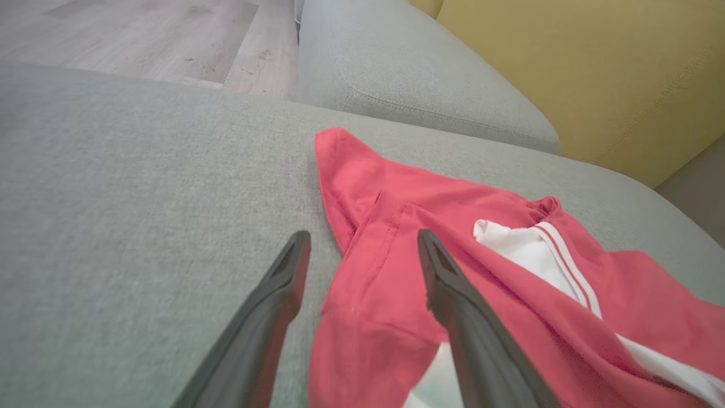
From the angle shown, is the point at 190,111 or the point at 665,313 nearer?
the point at 665,313

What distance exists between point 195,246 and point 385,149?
0.585 feet

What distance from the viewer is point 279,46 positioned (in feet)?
4.502

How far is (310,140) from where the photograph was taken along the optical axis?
0.769 ft

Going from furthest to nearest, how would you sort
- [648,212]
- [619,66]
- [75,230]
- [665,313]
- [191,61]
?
[191,61]
[619,66]
[648,212]
[665,313]
[75,230]

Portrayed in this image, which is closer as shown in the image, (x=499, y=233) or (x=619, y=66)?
(x=499, y=233)

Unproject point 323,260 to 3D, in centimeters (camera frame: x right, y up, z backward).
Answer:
(-2.2, -2.4, -15.3)

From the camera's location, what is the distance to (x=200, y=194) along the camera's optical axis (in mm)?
161

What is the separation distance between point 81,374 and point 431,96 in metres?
0.541

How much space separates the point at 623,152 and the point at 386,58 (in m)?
0.562

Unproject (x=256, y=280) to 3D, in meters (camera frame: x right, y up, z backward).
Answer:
(-0.052, -0.031, -0.135)

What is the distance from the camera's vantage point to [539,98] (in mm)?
744

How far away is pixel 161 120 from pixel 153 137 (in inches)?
0.97

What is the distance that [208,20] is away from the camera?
135.8 centimetres

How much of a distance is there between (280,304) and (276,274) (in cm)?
1.1

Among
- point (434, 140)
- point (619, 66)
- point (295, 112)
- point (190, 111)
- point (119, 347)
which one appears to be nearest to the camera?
point (119, 347)

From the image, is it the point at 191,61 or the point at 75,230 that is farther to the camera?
the point at 191,61

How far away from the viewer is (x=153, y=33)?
3.600 ft

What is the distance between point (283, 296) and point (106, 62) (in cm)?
125.6

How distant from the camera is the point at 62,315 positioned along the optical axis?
0.338ft

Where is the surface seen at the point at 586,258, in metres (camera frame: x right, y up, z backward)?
(0.159, -0.029, -0.192)

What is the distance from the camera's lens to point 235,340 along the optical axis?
0.209 feet

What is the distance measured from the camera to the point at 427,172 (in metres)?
0.231
